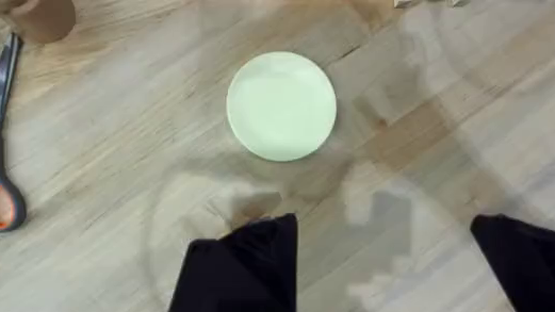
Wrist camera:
check: width of the cream plate < 7.8 inches? Write 'not visible' for anything that's not in the picture.
yes
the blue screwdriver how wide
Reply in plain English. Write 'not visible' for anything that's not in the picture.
not visible
